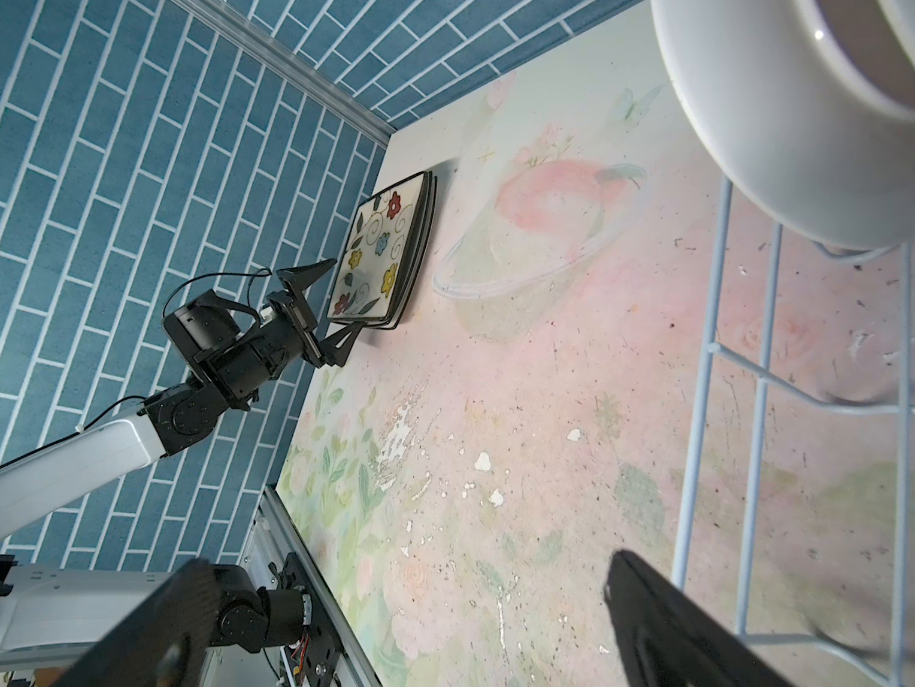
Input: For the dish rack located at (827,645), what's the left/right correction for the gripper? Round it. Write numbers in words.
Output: twenty-one centimetres to the right
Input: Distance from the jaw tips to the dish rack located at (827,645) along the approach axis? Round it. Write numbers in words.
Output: five centimetres
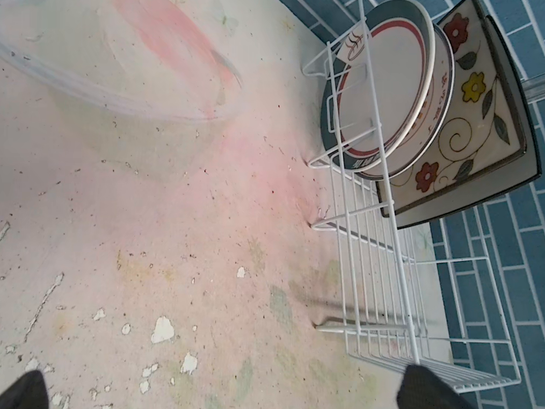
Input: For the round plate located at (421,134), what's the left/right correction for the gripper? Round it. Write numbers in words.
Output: twenty-two centimetres to the right
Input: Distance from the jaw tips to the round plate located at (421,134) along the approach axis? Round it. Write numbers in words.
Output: thirty-one centimetres
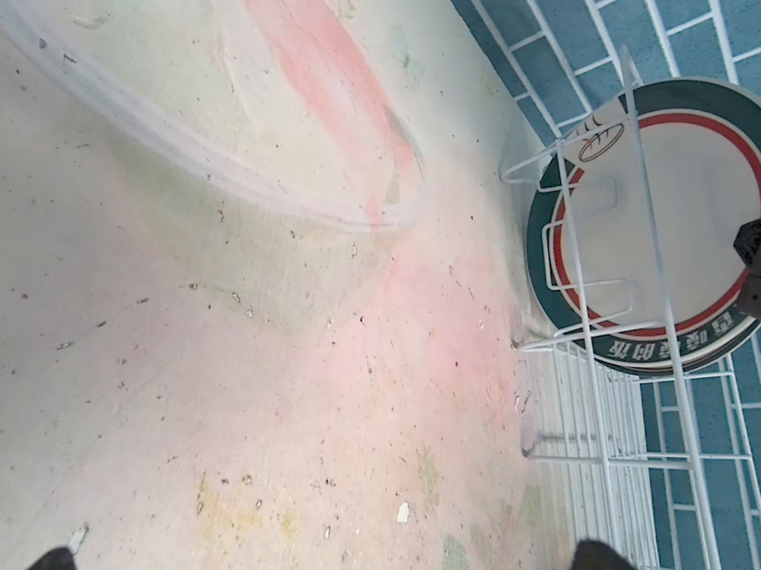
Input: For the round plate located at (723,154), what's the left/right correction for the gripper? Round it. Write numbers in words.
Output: twenty-six centimetres to the right
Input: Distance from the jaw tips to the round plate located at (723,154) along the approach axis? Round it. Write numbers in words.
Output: twenty-six centimetres
